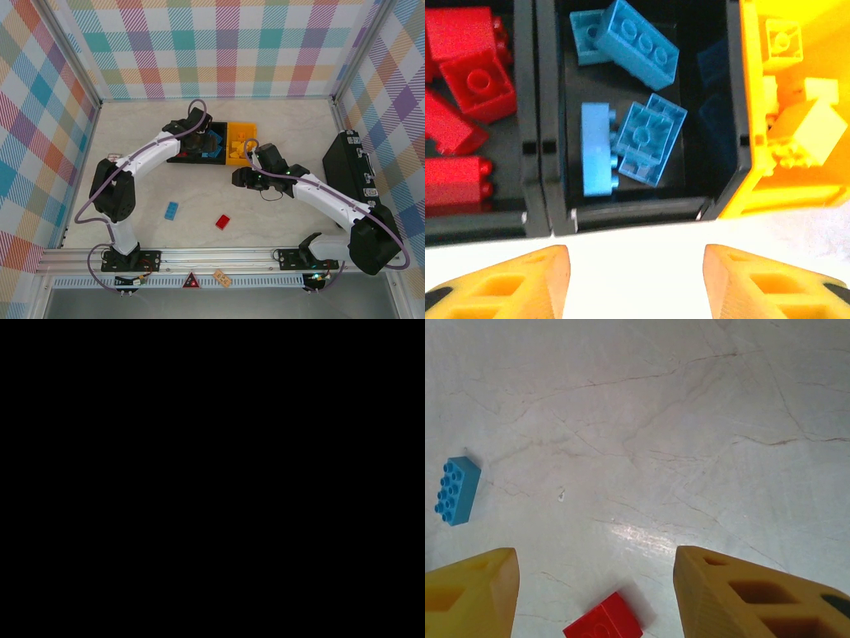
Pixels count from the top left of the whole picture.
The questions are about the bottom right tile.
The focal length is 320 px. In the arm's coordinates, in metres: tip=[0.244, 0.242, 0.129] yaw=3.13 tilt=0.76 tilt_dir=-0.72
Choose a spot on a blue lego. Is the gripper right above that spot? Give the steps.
Blue lego: at (456, 489)
Spot straight below the gripper: (712, 501)
Error right in the image ≈ -0.237 m
Error up in the image ≈ -0.009 m (as if seen from straight overhead; perspective puts the point's pixel above the landing spot)
Image right, in the arm's axes = (cos(yaw), sin(yaw)) = (cos(3.13), sin(3.13)) = (-1.000, 0.012)
Image up, in the arm's axes = (-sin(yaw), cos(yaw)) = (-0.012, -1.000)
Move = error right × image right + error up × image up = -0.237 × (-1.000, 0.012) + (-0.009) × (-0.012, -1.000) = (0.237, 0.006) m
Goal = tip + move = (0.244, 0.242) + (0.237, 0.006) = (0.481, 0.248) m
Length of the move = √(0.237² + 0.006²) = 0.237 m
Lined up (within 0.02 m)? 0.237 ≥ 0.02, so no
